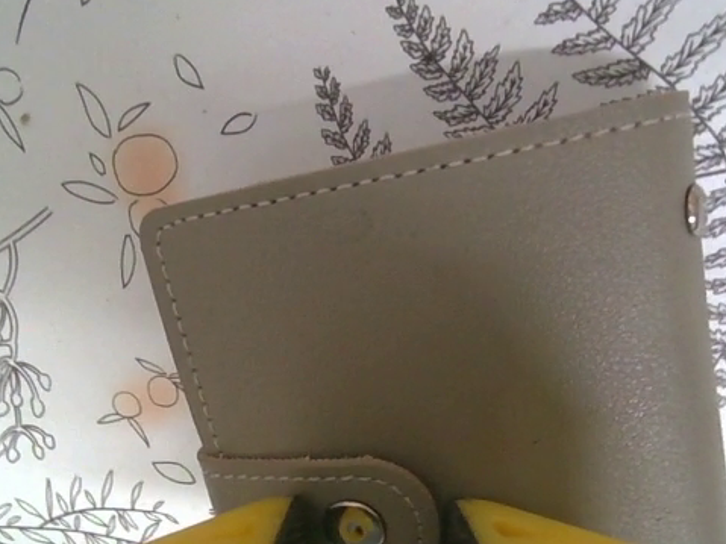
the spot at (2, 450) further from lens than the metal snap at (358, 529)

yep

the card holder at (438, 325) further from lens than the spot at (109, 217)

nope

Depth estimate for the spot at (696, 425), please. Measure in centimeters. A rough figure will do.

8

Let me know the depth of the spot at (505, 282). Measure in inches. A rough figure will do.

3

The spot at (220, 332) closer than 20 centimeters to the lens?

yep

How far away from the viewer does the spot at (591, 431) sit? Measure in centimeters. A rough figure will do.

8

